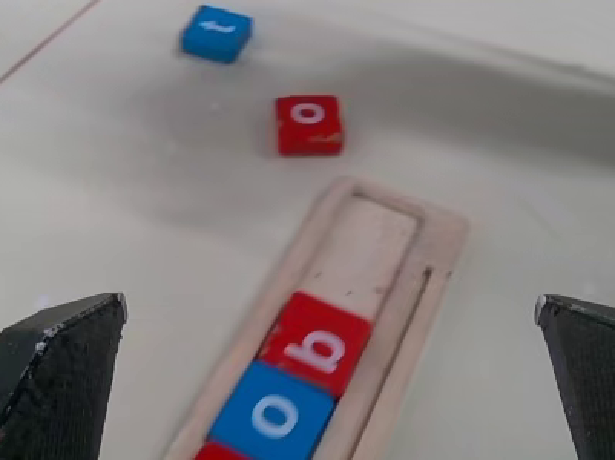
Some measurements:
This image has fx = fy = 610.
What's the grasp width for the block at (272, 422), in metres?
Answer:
0.030 metres
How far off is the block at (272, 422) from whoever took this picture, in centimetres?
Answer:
19.0 centimetres
